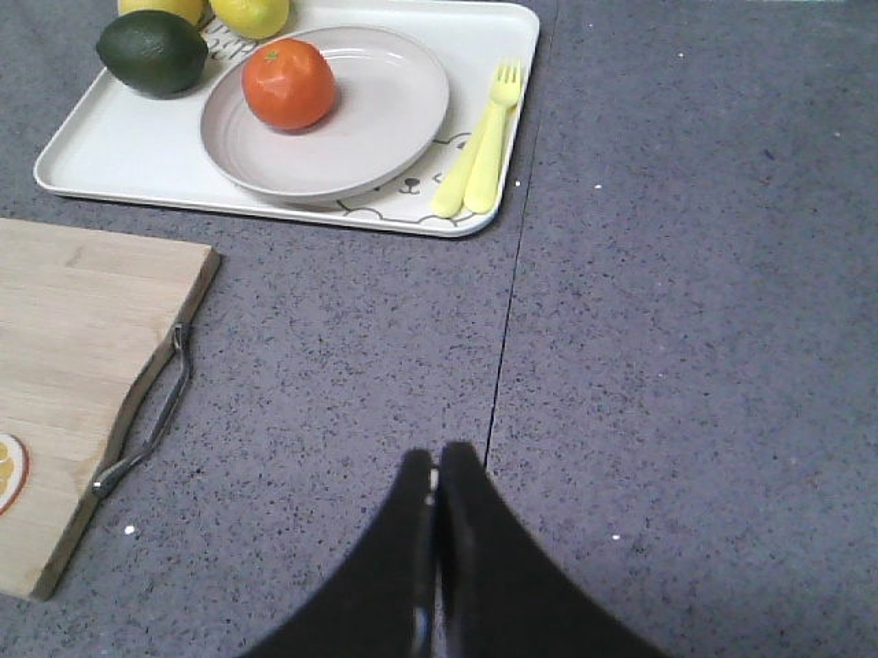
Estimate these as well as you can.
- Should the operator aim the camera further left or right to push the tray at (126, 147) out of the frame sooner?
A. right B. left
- A. right
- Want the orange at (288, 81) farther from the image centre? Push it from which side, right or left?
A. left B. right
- B. right
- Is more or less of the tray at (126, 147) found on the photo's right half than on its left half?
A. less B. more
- A. less
